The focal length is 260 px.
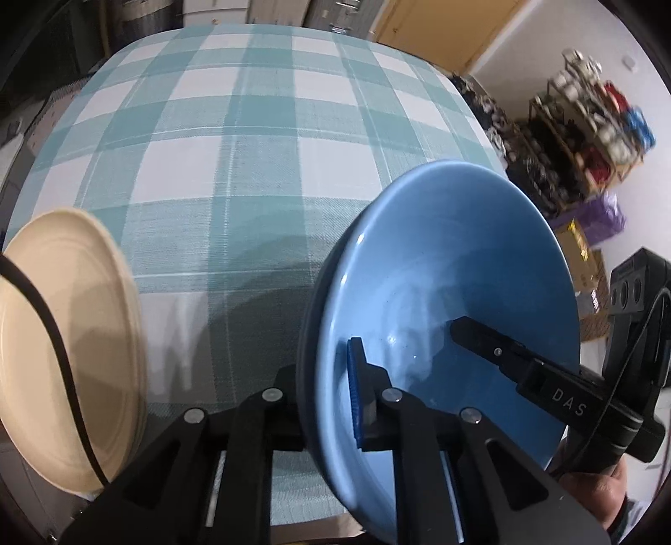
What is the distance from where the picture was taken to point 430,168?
9.2cm

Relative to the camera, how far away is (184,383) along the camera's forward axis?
140mm

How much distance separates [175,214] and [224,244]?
50 millimetres

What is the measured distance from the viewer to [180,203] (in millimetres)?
171

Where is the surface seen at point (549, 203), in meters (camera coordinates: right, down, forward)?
(0.829, -0.291, 0.696)

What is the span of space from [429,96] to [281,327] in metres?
0.43

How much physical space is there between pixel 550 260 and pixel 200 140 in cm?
29.3

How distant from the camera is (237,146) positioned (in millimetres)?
200

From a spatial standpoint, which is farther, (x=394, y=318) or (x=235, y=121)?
(x=235, y=121)

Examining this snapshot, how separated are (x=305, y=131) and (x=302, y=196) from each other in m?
0.08

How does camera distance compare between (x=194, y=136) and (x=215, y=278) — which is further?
(x=194, y=136)

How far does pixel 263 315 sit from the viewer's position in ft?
0.56

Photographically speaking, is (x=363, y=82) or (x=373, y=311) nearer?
(x=373, y=311)

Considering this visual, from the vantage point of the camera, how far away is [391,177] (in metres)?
0.24

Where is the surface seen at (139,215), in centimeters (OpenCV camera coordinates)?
(-15.4, -5.1, 15.8)

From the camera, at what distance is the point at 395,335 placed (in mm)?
149

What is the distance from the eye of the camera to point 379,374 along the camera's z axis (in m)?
0.09

